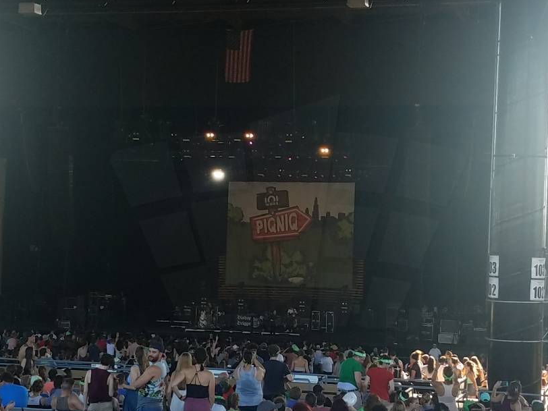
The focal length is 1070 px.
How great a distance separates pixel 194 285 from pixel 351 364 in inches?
590

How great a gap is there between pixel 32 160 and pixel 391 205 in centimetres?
948

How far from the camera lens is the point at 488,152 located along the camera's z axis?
25749mm

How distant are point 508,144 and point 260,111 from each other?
372 inches

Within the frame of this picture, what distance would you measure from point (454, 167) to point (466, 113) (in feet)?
4.48

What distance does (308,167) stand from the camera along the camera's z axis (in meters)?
29.2

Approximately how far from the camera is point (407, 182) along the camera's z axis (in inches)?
1074

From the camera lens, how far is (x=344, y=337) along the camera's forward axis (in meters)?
28.2

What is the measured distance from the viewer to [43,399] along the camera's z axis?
12.7 m

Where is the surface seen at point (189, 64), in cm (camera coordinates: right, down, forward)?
(-212, -355, 2704)

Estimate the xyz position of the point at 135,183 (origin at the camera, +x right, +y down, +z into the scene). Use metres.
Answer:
(-3.72, -0.60, 29.02)

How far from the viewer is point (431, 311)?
2737 centimetres

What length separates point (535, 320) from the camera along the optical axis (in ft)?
59.7

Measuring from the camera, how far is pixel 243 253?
30.7 metres

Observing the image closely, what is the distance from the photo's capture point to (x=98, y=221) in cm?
2914

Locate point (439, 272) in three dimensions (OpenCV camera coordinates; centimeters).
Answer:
(423, 171, 2727)

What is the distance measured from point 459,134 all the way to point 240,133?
569 cm

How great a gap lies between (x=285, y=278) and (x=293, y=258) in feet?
2.05
